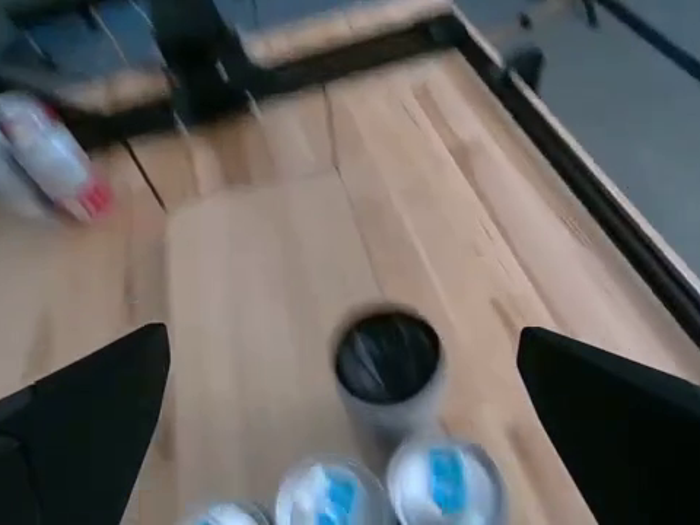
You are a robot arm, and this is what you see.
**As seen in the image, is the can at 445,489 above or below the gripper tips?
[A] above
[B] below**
[B] below

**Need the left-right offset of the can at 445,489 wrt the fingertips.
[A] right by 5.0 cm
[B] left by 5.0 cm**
[A] right by 5.0 cm

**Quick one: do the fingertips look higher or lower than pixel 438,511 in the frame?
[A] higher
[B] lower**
[A] higher

